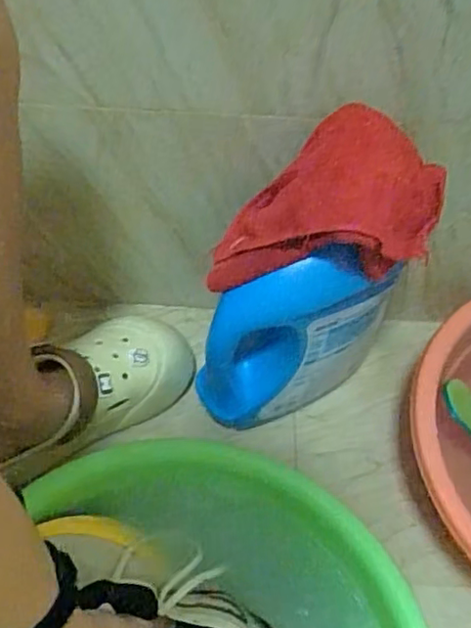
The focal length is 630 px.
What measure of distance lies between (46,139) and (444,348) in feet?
1.307

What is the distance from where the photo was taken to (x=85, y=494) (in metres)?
0.498

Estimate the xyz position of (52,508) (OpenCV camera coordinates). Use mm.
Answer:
(-148, 157, 493)

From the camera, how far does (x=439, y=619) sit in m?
0.569

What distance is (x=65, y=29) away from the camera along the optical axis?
474mm

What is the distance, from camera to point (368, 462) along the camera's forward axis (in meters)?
0.648

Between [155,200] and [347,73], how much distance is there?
210 mm

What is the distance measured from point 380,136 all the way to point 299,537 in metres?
0.311

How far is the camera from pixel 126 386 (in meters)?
0.606

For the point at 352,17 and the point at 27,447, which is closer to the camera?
the point at 352,17

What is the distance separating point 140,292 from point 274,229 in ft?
0.877

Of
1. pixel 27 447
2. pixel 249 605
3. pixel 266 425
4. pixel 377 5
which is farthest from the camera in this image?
pixel 266 425

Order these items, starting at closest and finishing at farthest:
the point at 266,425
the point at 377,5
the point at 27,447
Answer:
the point at 377,5
the point at 27,447
the point at 266,425

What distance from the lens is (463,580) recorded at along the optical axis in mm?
593

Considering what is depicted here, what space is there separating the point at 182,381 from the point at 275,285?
188mm

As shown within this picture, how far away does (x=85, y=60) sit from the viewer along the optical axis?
1.613 feet

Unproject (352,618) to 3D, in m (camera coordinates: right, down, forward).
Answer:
(0.088, 0.230, 0.471)

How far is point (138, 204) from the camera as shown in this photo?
0.606m

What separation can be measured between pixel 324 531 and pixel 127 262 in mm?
347

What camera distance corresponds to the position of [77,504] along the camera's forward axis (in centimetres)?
49.7

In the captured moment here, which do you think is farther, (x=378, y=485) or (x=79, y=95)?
(x=378, y=485)

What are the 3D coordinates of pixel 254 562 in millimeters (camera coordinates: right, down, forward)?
(15, 198, 493)

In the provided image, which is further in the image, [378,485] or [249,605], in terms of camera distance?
[378,485]
